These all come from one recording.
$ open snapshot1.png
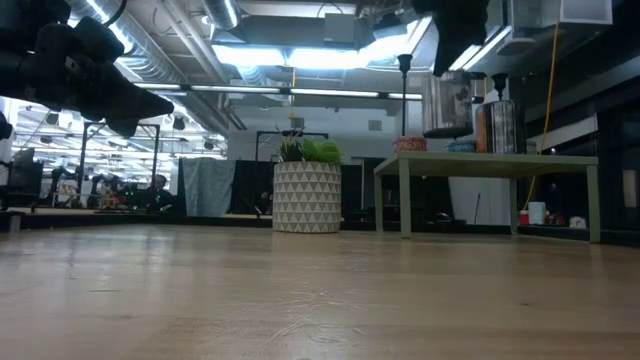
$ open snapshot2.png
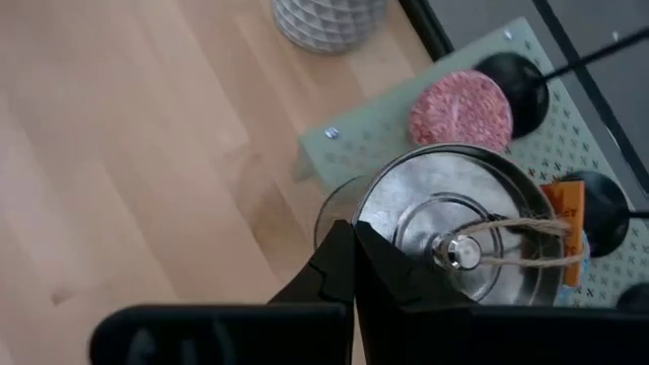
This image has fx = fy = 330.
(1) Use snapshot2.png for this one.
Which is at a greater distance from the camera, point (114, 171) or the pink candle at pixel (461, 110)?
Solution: point (114, 171)
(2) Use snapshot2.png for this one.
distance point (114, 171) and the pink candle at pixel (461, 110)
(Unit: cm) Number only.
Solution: 32.3
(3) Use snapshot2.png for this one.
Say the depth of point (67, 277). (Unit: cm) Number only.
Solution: 31.2
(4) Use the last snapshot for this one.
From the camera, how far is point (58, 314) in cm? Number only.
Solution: 30.8
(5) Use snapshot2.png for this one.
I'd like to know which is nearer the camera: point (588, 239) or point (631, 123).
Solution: point (588, 239)
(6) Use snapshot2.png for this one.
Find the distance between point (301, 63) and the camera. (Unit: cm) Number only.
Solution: 37.7
